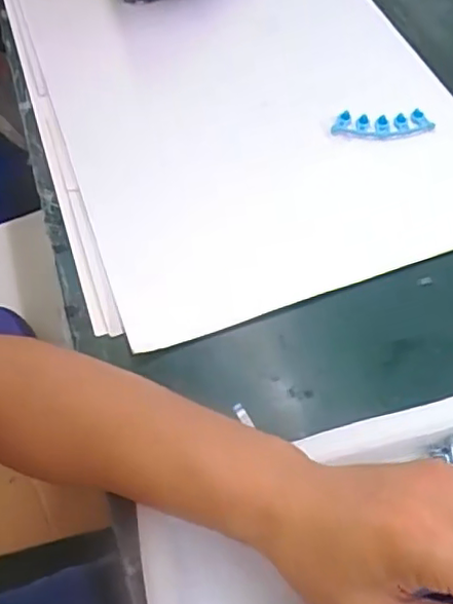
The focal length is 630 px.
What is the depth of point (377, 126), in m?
0.61
